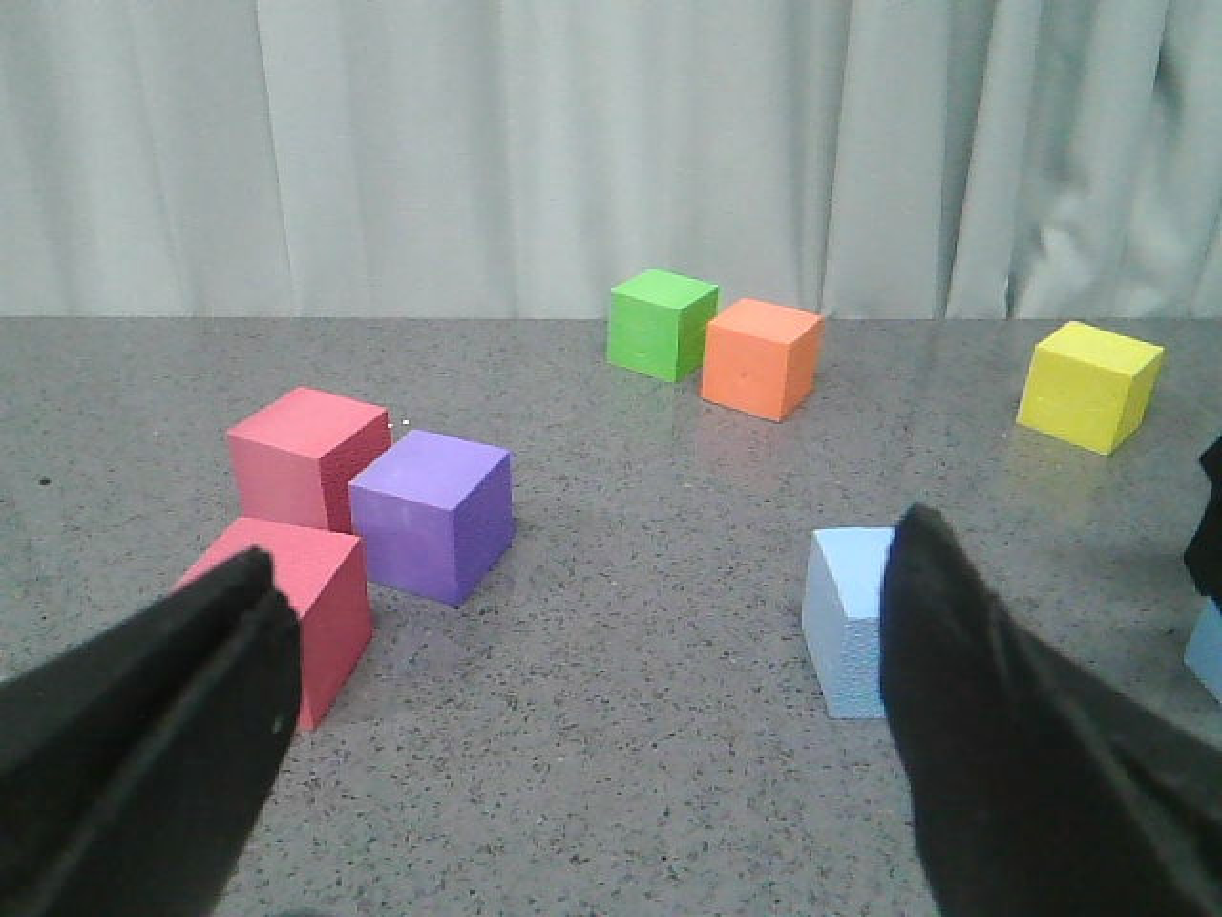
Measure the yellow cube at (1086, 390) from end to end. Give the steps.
Physical size ≈ 7.9 cm
Edges: (1070, 441), (1106, 330)
Apparent size = √((1106 - 1070)² + (441 - 330)²) = 117 px
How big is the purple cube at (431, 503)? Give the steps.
Physical size ≈ 8.2 cm
Edges: (412, 591), (447, 437)
Apparent size = √((447 - 412)² + (591 - 437)²) = 158 px
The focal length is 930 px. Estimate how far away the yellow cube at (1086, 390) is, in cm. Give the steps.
Depth = focal length × physical size / apparent size = 930 × 7.9 / 117 = 62.8 cm
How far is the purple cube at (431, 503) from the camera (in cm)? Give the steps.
Depth = focal length × physical size / apparent size = 930 × 8.2 / 158 = 48.3 cm
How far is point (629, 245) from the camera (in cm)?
77.7
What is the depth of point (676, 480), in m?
0.584
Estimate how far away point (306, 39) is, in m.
0.696
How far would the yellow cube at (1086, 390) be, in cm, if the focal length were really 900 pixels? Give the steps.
Depth = focal length × physical size / apparent size = 900 × 7.9 / 117 = 60.8 cm
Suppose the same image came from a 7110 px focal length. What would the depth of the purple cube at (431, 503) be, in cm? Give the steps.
Depth = focal length × physical size / apparent size = 7110 × 8.2 / 158 = 369.0 cm
